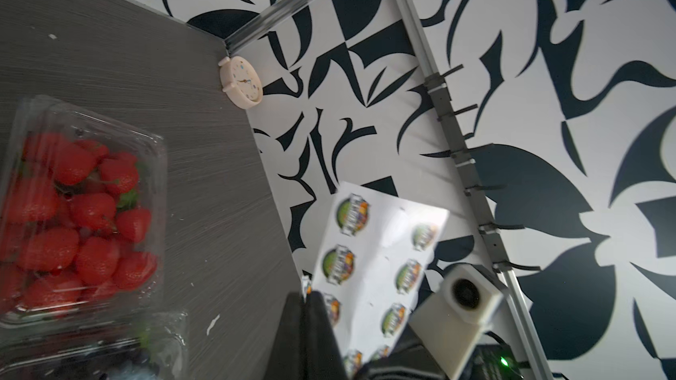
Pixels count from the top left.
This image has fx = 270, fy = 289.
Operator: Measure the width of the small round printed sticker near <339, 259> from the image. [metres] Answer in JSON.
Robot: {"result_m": 0.020}
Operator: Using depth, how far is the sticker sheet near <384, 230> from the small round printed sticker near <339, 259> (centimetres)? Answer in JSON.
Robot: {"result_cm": 3.0}
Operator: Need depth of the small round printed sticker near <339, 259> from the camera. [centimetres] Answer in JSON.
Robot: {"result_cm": 15.3}
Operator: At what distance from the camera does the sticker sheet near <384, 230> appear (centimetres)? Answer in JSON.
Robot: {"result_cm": 15.0}
